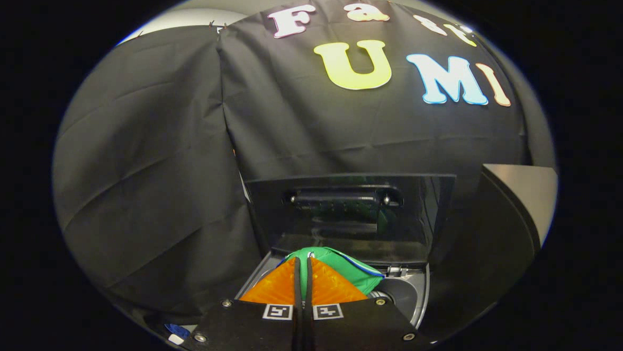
Would you say the spot at (340, 61) or the lid at pixel (350, 216) is farther from the camera?
The spot at (340, 61)

How far are the spot at (366, 225) and the spot at (284, 129) from each other? No need to be exact. Spell it out.
Sixty centimetres

Relative to the camera, is the spot at (349, 158) nearer than the spot at (200, 173)?
No

Give the depth of the spot at (309, 165) relative to the camera. No need to be exact. Spell it out.
Seventy-seven centimetres

Work out how far the spot at (221, 231) is from the camera's viewpoint. No need to be exact. Spell it out.
Sixty-two centimetres

What depth does the camera see the spot at (284, 129) at? No need to be exact. Spell it out.
Seventy-two centimetres

